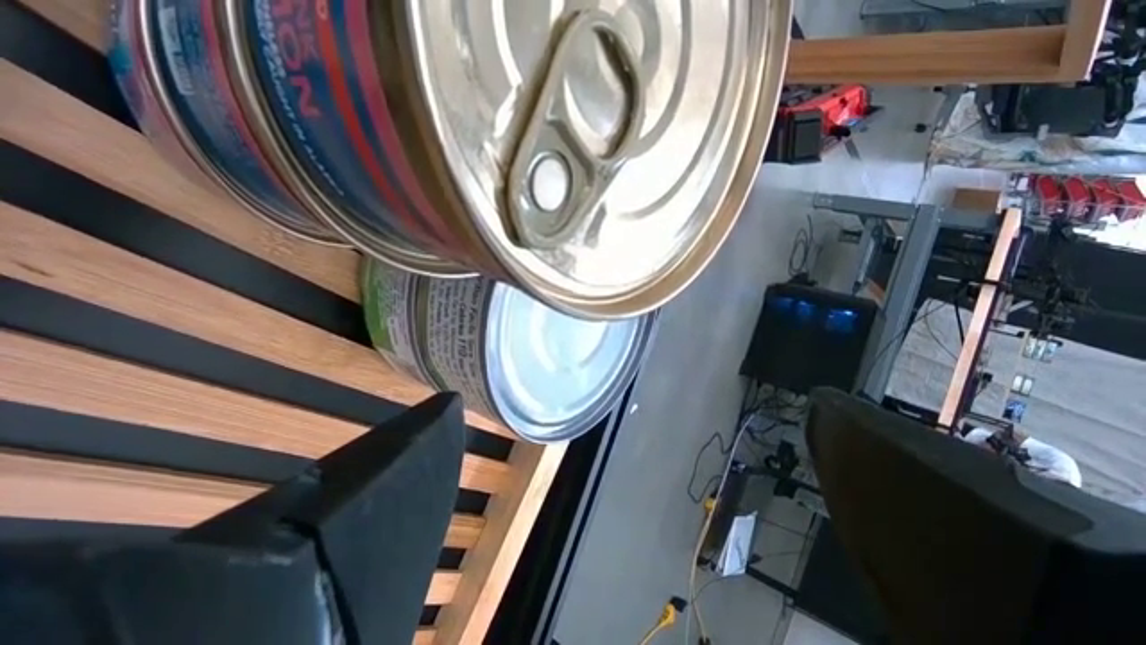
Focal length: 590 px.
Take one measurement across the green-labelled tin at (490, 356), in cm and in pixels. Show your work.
Physical size: about 9.2 cm
Opposite edges: (370, 331), (627, 386)
Apparent size = sqrt((627 - 370)^2 + (386 - 331)^2) = 263 px
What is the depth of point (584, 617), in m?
2.107
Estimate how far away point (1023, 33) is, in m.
0.220
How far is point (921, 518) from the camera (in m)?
0.075
